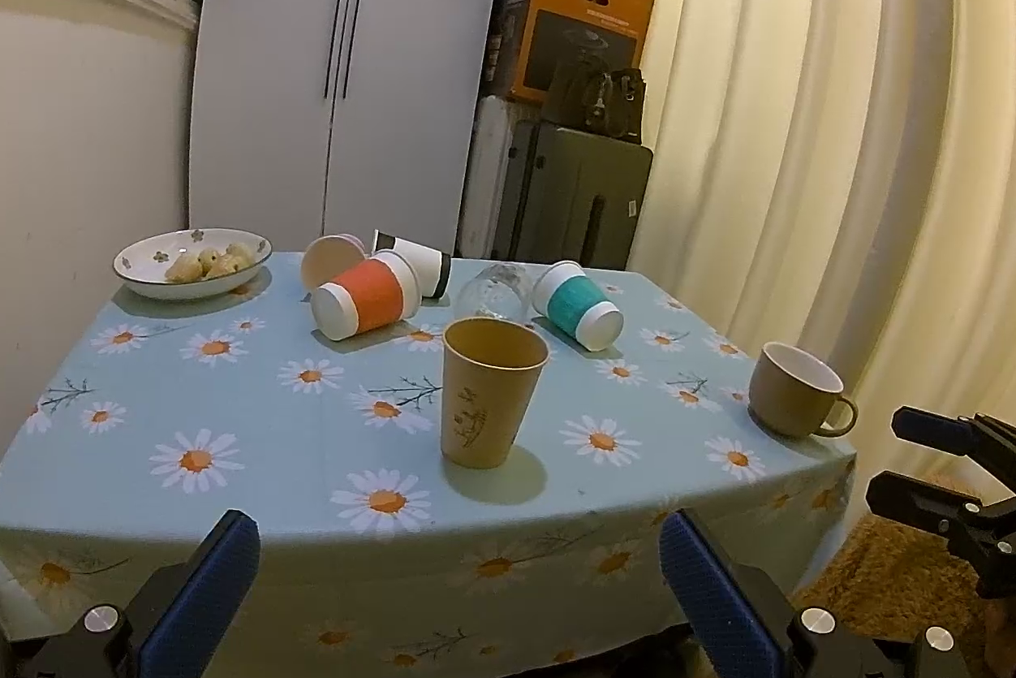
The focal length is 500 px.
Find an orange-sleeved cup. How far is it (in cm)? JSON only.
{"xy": [376, 292], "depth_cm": 46.6}
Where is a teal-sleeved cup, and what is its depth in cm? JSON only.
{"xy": [570, 300], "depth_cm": 53.2}
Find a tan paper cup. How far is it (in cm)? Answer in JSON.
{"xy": [498, 391], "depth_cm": 30.8}
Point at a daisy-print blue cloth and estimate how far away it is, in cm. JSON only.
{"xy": [408, 571], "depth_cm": 30.2}
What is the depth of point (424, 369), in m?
0.453
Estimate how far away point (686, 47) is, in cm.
115.2
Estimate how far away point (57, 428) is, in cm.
29.2
